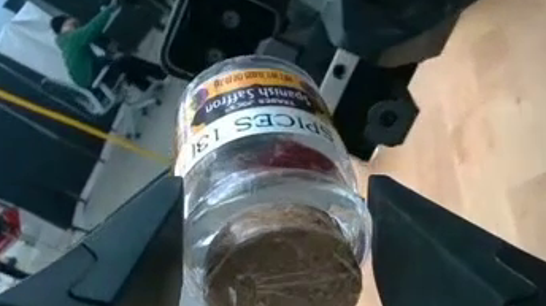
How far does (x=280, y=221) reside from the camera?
9.0cm

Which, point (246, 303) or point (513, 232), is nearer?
point (246, 303)

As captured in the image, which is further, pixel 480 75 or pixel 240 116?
pixel 480 75

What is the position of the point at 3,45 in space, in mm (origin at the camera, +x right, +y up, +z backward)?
(-2432, 970, -4398)

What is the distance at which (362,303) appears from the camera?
0.577 m

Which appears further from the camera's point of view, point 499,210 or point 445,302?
point 499,210

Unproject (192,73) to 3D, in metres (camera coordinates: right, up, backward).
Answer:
(-0.038, 0.038, -0.240)

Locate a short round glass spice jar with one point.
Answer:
(270, 213)

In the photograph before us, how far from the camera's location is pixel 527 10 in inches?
23.05

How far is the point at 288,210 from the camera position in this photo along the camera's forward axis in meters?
0.093

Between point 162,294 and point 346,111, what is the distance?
0.159 meters

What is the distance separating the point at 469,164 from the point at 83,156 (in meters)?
4.421

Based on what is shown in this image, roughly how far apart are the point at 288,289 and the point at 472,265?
1.35 inches

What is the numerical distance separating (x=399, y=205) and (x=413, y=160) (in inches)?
21.49

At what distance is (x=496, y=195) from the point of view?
0.507m

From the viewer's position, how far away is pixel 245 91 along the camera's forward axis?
0.117 metres

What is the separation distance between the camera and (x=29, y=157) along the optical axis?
4.240 meters

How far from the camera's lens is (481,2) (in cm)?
65.7
